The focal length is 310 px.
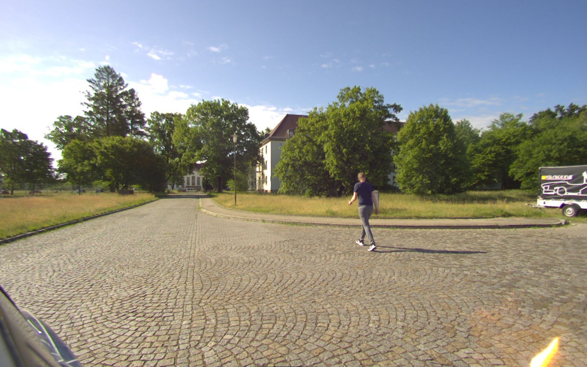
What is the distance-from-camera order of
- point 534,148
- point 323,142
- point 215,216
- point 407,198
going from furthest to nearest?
point 534,148
point 323,142
point 407,198
point 215,216

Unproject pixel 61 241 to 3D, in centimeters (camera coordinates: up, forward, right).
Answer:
(-167, 894, -666)

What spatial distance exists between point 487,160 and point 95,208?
6036 cm

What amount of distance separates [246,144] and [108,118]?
132ft

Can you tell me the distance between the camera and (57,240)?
30.4 feet

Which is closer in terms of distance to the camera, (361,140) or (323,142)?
(361,140)

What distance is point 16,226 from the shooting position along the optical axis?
11224mm

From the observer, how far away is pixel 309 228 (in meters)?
11.1

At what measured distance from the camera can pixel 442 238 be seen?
851cm

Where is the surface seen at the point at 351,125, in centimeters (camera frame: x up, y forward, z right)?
(599, 3293, 675)

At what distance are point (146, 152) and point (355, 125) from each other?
4284cm

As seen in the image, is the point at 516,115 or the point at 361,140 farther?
the point at 516,115

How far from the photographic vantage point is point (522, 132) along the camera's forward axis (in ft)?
207

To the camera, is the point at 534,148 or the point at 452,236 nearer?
the point at 452,236

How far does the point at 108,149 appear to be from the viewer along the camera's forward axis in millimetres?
53900

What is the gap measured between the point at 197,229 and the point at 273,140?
187 feet

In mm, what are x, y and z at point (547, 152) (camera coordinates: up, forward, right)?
(3793, 39682, 33581)

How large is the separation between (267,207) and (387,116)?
23896 millimetres

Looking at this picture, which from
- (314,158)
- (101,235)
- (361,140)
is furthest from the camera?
(314,158)

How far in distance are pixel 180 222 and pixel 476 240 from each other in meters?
11.3

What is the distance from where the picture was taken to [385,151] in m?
31.7

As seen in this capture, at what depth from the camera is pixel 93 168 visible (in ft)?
176

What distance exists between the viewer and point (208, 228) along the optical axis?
37.5 feet
